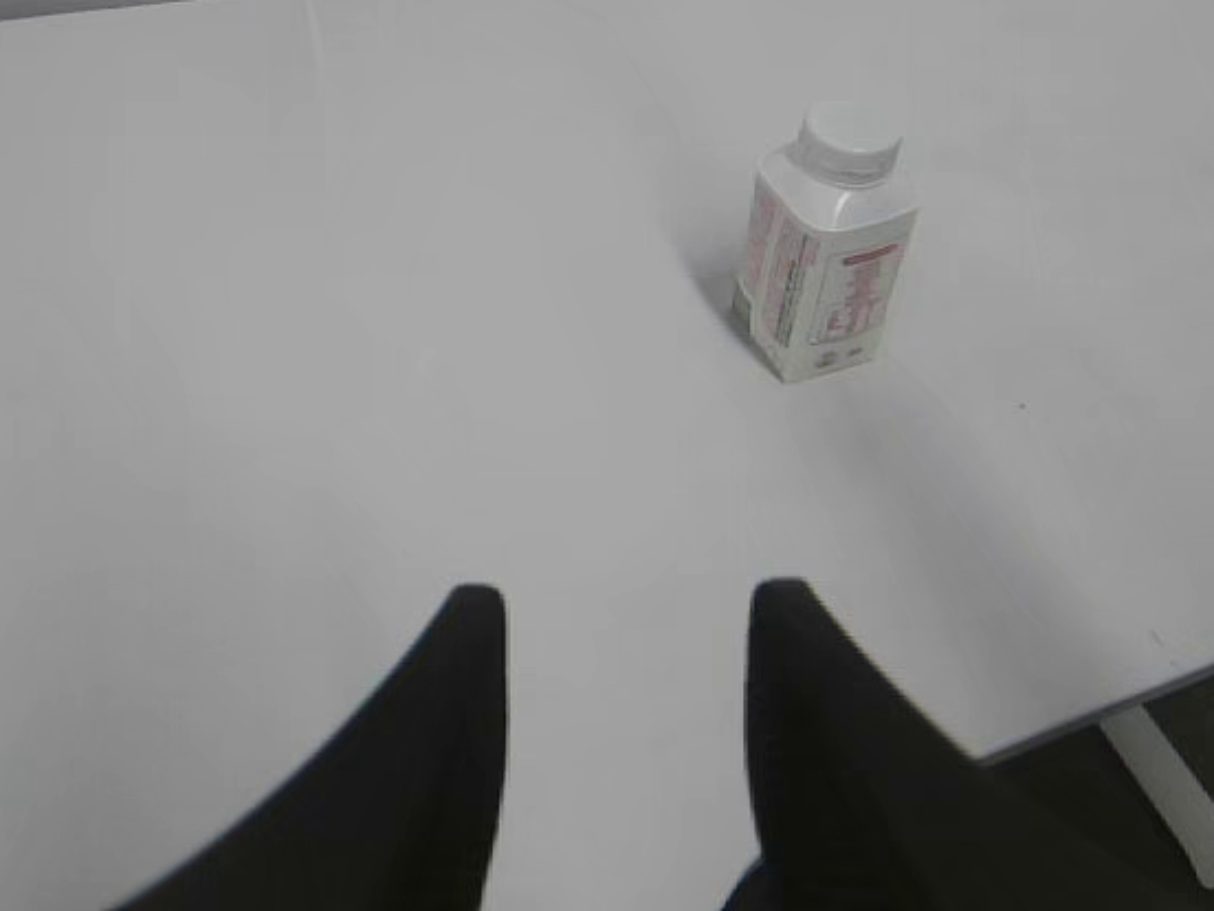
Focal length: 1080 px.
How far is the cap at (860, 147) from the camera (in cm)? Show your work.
True span ≈ 3.5 cm
Opposite edges: (800, 132), (895, 157)
Span in pixels = √((895 − 800)² + (157 − 132)²) = 98 px
Depth = focal length × true span / span in pixels = 1080 × 3.5 / 98 = 38.6 cm
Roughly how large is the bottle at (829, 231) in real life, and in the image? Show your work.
True span ≈ 11.5 cm
Opposite edges: (801, 380), (853, 105)
Span in pixels = √((853 − 801)² + (380 − 105)²) = 280 px
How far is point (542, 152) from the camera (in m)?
0.551
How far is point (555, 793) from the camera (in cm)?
32.9
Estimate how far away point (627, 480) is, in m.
0.412
